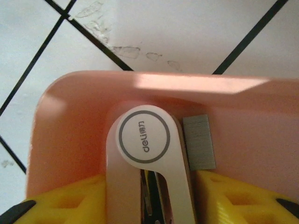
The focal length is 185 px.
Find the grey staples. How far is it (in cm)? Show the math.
Location: (199, 142)
Edges: (194, 116), (203, 169)
Apparent span = √((203 − 194)² + (169 − 116)²) = 54 px
Physical span ≈ 2.6 cm
Distance from the camera = focal length × physical span ÷ apparent span = 185 × 2.6 ÷ 54 = 8.9 cm
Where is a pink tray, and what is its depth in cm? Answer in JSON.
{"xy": [70, 121], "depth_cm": 8.0}
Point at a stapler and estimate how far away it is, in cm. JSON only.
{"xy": [145, 140], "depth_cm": 7.5}
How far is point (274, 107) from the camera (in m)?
0.083
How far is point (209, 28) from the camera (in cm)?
9.5
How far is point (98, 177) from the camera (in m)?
0.083
